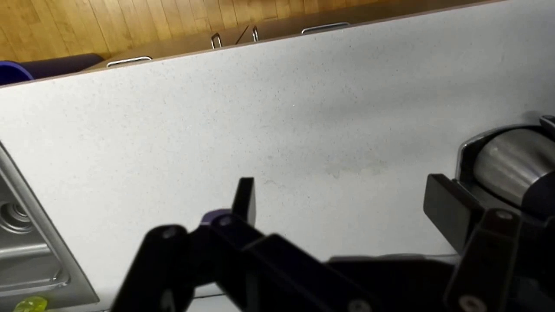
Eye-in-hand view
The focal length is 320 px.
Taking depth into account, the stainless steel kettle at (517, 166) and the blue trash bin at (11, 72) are 136.6 centimetres apart.
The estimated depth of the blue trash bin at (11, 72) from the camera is 98.7 centimetres.
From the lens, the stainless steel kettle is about 58.1 centimetres away.
